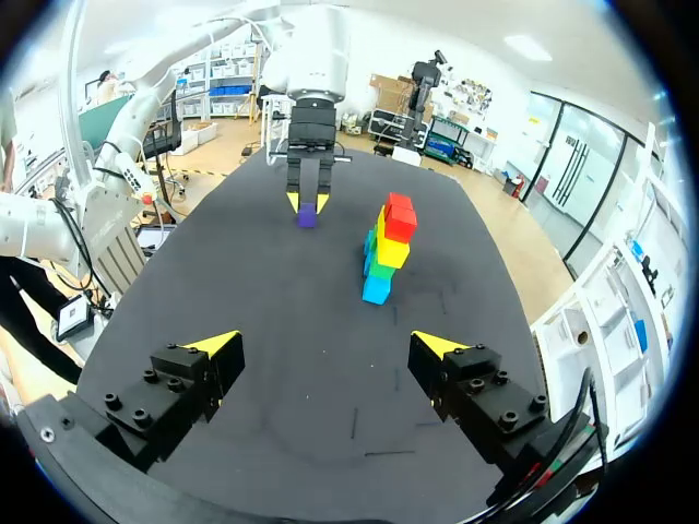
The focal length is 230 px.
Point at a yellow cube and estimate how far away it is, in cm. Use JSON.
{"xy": [394, 251], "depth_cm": 26.3}
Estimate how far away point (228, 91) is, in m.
3.272
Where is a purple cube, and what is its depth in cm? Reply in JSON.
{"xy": [307, 210], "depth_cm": 38.2}
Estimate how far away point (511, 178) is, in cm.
325.7
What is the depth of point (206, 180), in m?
1.921
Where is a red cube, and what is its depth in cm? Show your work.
Pixel: (401, 221)
Edges: (386, 220), (416, 228)
Span in the image = √((416 - 386)² + (228 - 220)²) = 31 px
Real span ≈ 3.5 cm
Depth = focal length · real span / span in the image = 230 · 3.5 / 31 = 26.0 cm
